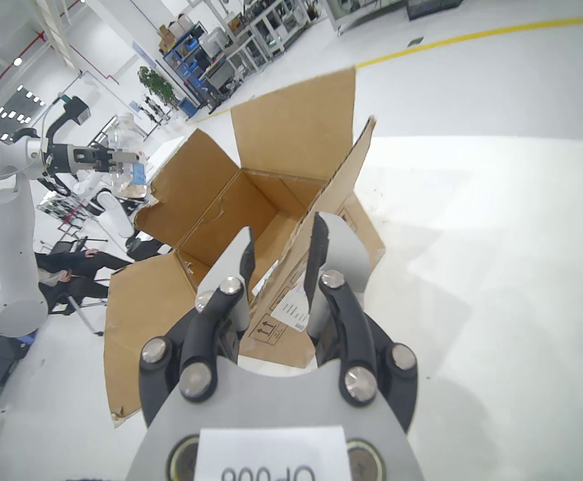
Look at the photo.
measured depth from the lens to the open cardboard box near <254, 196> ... 52.2 centimetres
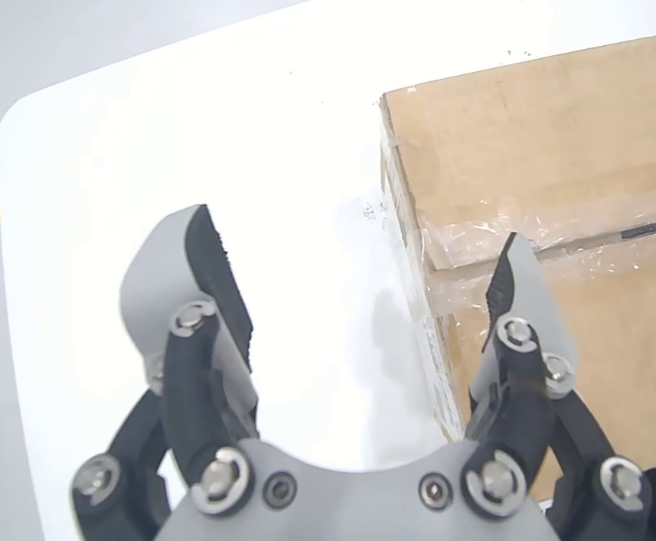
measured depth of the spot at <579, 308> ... 18.2 centimetres
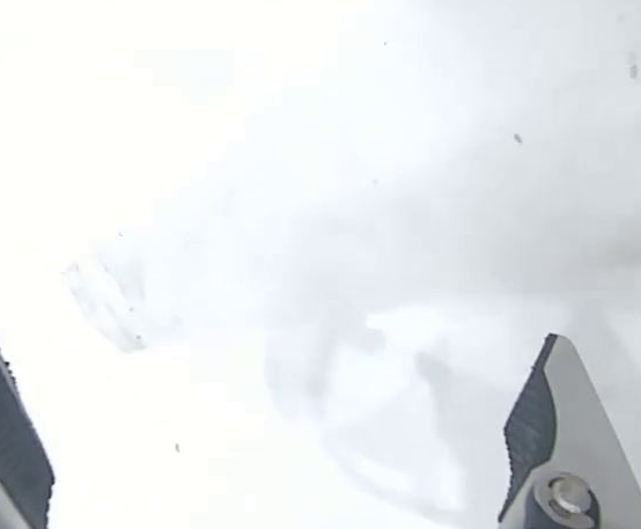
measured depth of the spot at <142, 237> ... 22.5 centimetres
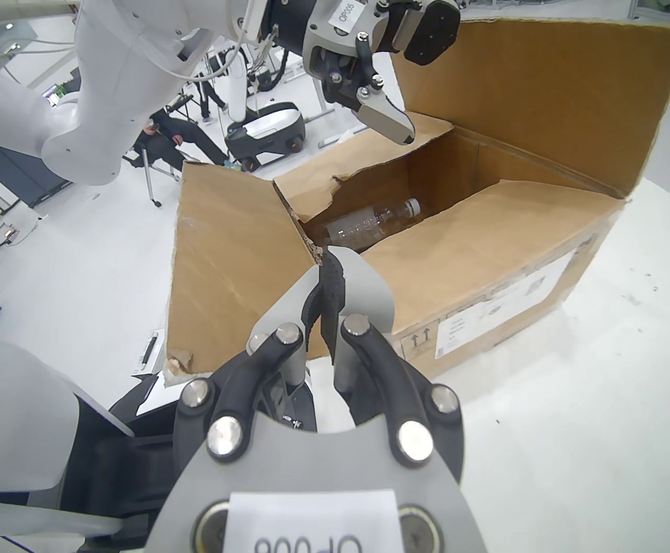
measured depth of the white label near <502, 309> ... 20.6 centimetres
